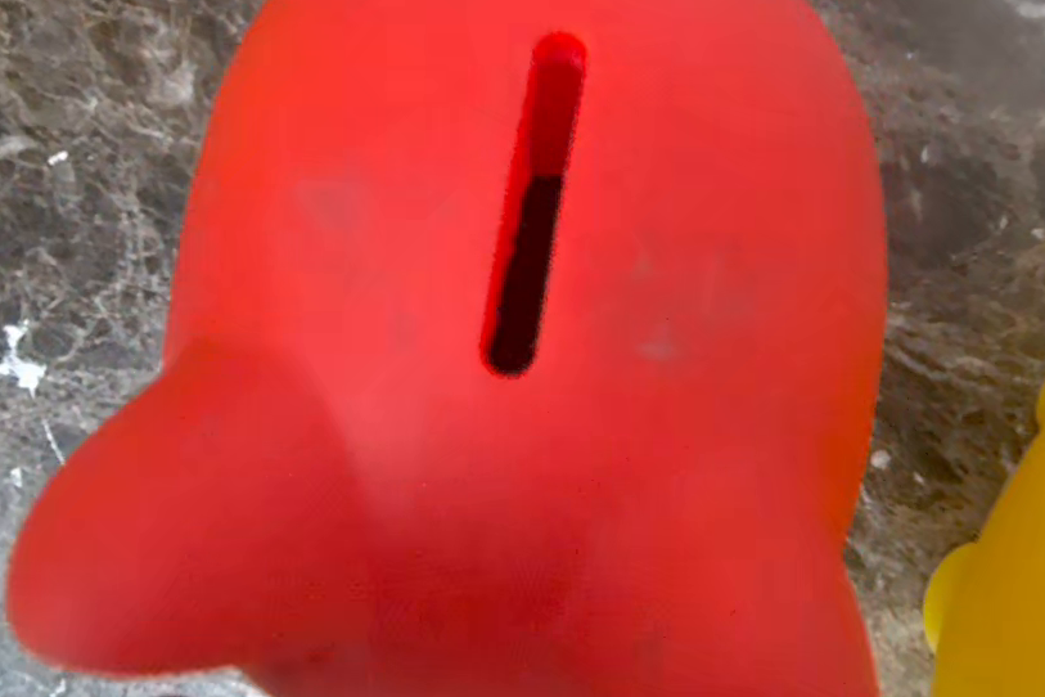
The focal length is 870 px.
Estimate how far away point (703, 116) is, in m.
0.092
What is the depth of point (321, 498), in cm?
8.2
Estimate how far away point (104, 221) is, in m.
0.183
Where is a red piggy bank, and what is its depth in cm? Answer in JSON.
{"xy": [473, 477], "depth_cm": 8.3}
